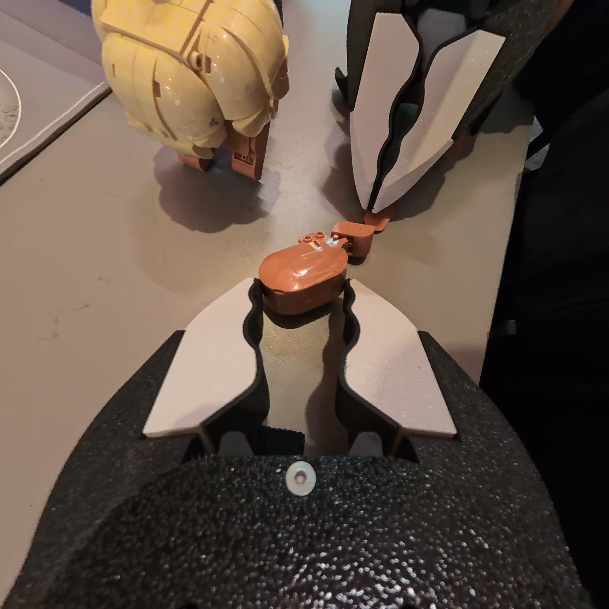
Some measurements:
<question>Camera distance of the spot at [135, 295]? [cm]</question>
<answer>14.1 centimetres</answer>
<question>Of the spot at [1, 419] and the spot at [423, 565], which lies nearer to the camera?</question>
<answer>the spot at [423, 565]</answer>
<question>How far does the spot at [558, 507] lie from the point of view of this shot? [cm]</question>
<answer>12.1 centimetres</answer>
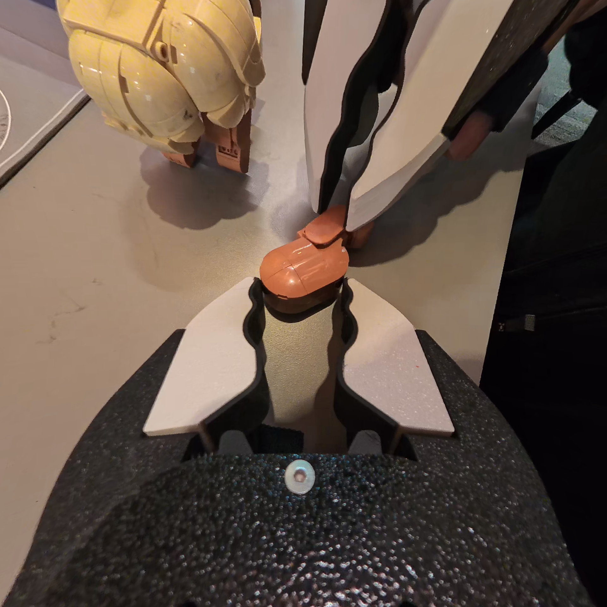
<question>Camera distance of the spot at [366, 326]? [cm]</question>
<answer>9.3 centimetres</answer>
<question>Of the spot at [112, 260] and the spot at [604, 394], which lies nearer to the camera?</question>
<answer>the spot at [604, 394]</answer>
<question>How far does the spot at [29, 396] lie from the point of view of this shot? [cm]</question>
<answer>12.5 centimetres</answer>
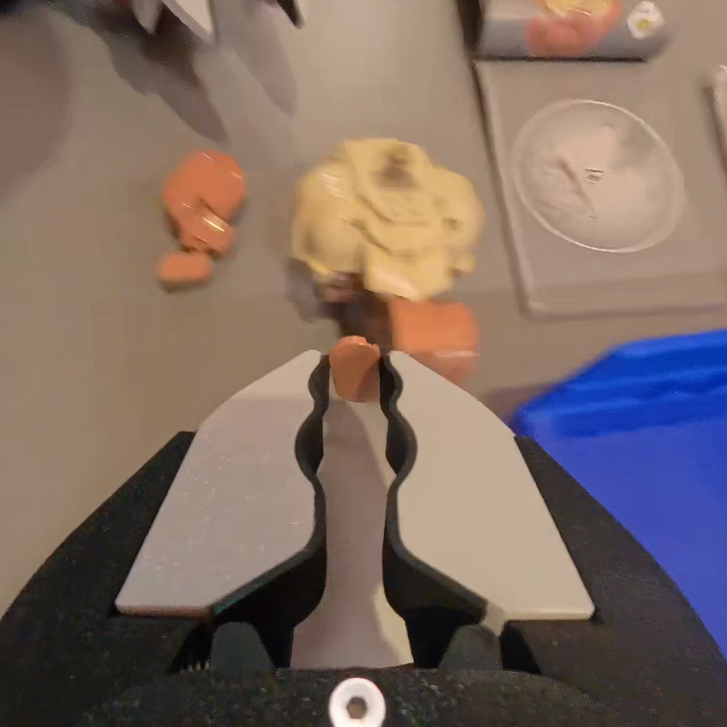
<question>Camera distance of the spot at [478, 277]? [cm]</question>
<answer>27.5 centimetres</answer>
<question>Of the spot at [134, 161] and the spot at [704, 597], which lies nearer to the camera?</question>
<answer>the spot at [704, 597]</answer>
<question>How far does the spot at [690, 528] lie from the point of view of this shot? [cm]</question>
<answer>23.4 centimetres</answer>
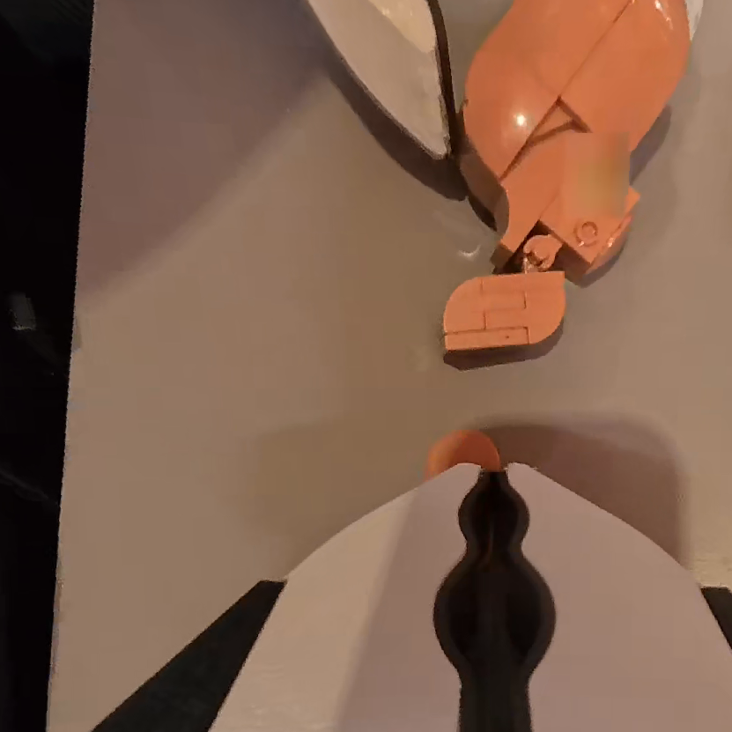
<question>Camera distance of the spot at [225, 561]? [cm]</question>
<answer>16.3 centimetres</answer>
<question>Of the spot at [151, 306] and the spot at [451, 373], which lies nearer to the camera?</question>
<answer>the spot at [451, 373]</answer>
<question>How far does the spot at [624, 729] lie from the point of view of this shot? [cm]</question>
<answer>6.5 centimetres</answer>
